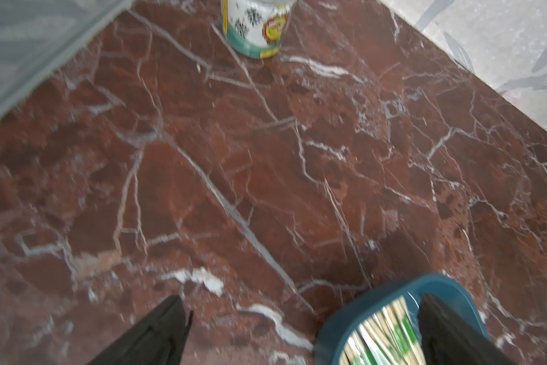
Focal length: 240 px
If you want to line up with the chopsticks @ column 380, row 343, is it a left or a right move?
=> right
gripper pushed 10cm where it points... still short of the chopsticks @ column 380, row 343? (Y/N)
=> N
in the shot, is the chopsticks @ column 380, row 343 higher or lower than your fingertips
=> lower
